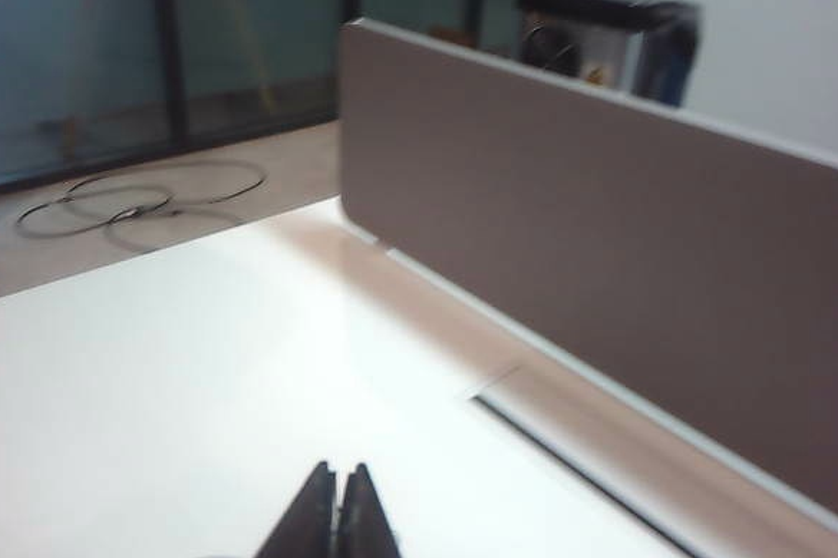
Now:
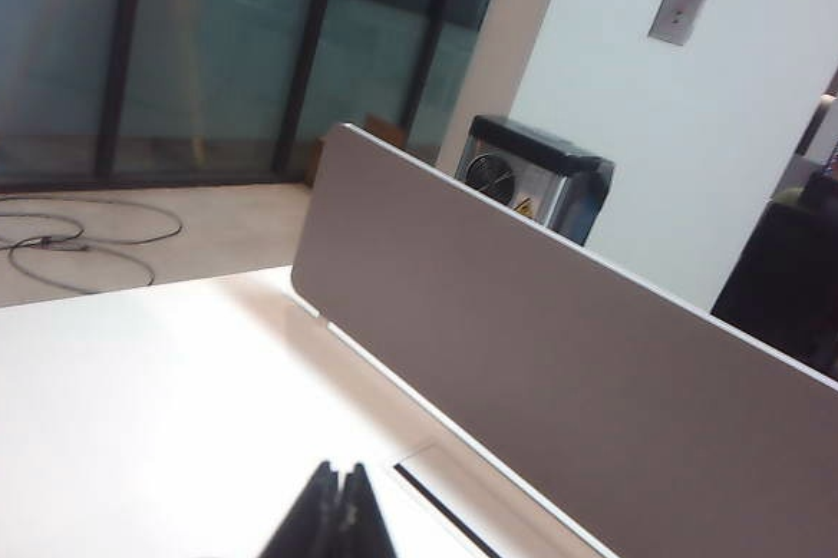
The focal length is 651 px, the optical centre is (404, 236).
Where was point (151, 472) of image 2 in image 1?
[194, 438]
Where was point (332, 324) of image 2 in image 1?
[393, 250]
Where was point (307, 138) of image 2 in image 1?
hidden
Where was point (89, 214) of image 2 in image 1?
[174, 179]
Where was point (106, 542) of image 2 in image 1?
[145, 523]
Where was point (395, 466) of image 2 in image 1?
[472, 399]
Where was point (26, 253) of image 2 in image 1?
[121, 226]
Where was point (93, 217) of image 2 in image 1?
[179, 181]
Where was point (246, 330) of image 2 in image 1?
[297, 270]
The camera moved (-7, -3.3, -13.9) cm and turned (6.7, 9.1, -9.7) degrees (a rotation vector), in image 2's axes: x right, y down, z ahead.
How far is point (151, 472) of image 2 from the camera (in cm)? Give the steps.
Match in image 1: (194, 438)
Lens distortion: small
Corrected for the turn = (194, 438) rotated by (-6.7, -9.1, 9.7) degrees = (18, 490)
Disparity in x = 18 - 151 = -133 px
Pixels from centre = 18 - 404 = -386 px
Depth = (focal length * move right - pixels from centre * move ahead) / disparity = (651 * (-7) - (-386) * (-13.9)) / (-133) = (-4557 - 5365.4) / (-133) = -9922.4 / (-133) = 74.6 cm
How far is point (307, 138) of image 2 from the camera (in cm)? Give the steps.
Match in image 1: hidden, so can't triangulate
Depth by eye ~ 418.1 cm
